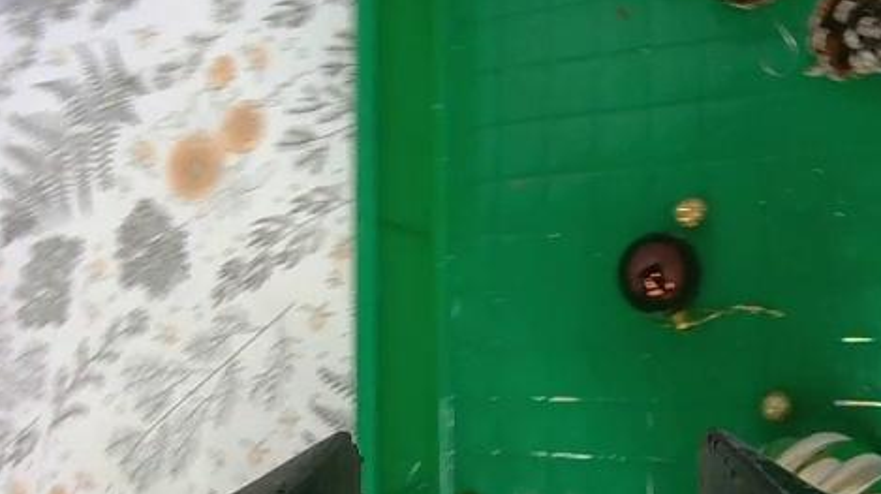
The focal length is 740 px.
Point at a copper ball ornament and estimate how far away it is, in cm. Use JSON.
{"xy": [658, 267], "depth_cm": 31.0}
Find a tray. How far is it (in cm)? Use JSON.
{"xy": [556, 87], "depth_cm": 35.7}
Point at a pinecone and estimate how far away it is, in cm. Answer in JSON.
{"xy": [866, 21], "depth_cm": 27.6}
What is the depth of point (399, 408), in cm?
34.4
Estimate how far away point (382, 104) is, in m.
0.33
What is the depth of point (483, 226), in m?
0.37
